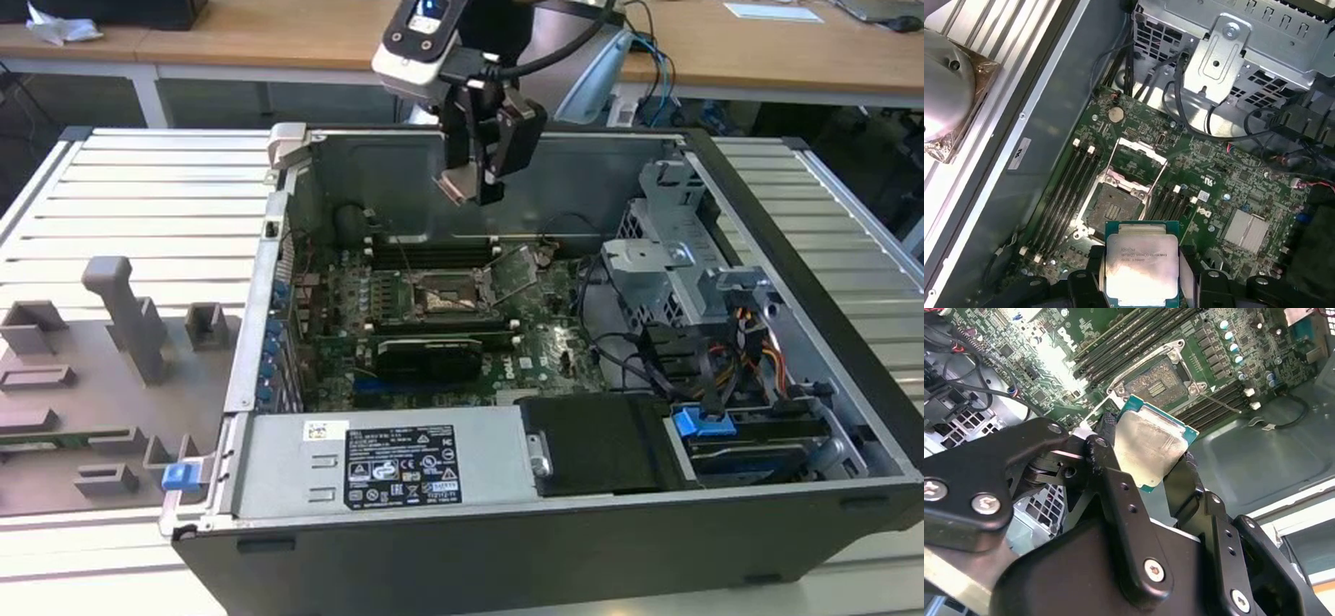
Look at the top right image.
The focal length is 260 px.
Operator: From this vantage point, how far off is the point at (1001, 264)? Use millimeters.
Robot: Around 298 millimeters.
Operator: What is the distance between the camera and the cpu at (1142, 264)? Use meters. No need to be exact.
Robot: Around 0.15 meters.
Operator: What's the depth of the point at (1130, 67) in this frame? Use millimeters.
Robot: Around 340 millimeters.
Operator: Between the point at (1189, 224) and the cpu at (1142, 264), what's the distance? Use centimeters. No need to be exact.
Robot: Around 18 centimeters.
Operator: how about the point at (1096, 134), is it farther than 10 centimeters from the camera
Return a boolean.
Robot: True
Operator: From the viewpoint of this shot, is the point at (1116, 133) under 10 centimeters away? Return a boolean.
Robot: False
